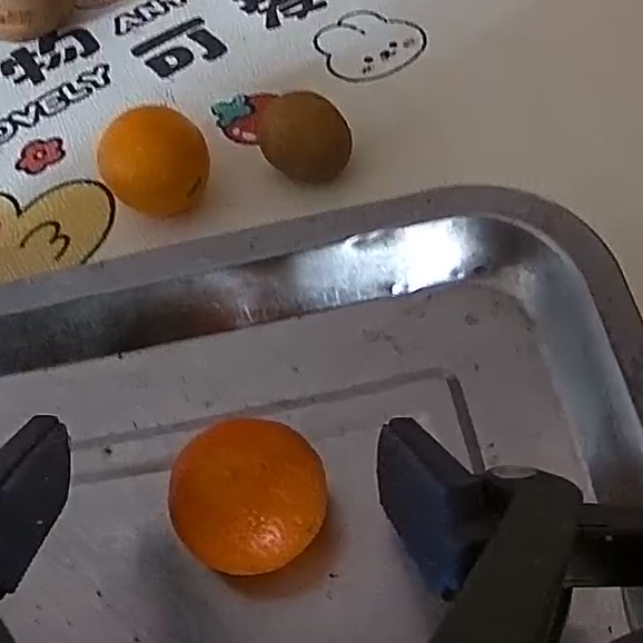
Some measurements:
[request] Is the breadth of the small brown fruit @ (303, 135) smaller than 0.5in?
[reply] nope
[request] Please compute the straight-line distance between the small brown fruit @ (303, 135) and the tray @ (482, 315). Reply in plain English.
[reply] distance from the small brown fruit @ (303, 135) to the tray @ (482, 315) is roughly 3.2in
[request] Please tell me the depth of the small brown fruit @ (303, 135) as seen from the camera. Reply in plain English.
[reply] From where the picture was taken, the small brown fruit @ (303, 135) is about 9.9in away.
[request] How far off is the tray @ (482, 315) from whoever took this picture? Reply in plain English.
[reply] In camera coordinates, the tray @ (482, 315) has a depth of 8.0in.
